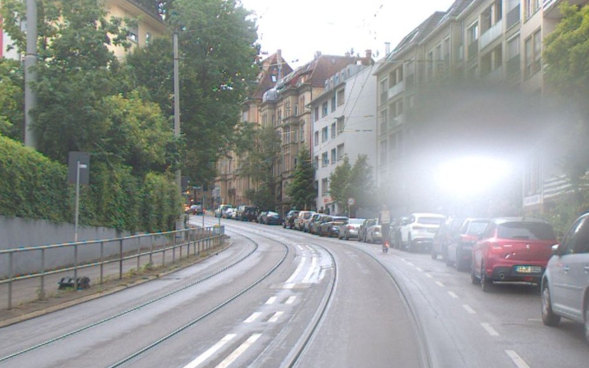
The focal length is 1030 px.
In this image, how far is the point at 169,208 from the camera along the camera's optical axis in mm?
48191

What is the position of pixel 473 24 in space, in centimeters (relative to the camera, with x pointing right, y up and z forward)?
(1246, 1054, 7103)

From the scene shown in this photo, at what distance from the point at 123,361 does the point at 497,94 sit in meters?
56.7

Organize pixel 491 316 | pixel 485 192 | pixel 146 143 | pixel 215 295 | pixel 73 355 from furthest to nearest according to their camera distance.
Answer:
pixel 485 192 > pixel 146 143 > pixel 215 295 > pixel 491 316 > pixel 73 355

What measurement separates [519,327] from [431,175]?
1957 inches

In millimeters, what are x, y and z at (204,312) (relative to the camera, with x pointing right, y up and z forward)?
(-1428, -1957, 16625)

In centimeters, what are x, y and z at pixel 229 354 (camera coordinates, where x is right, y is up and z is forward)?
(-70, -179, 1136)

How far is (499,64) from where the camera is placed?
66.2m

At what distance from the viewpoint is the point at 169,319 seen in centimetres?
1557

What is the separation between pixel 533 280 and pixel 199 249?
20.1m

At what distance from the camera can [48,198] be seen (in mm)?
26578

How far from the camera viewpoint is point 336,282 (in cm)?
2357

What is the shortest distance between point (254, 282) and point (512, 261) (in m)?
6.47

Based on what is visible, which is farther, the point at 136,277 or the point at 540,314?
the point at 136,277

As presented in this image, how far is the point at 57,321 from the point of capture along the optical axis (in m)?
15.5

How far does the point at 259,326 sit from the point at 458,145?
5147 centimetres

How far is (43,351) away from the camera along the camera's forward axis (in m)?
12.1

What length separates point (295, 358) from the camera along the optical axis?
10937 millimetres

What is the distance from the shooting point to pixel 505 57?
6293cm

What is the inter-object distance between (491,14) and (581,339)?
190 feet

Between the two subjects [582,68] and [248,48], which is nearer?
[582,68]

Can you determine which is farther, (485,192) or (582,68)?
(485,192)

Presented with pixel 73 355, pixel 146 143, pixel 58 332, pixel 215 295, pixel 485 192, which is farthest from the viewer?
pixel 485 192
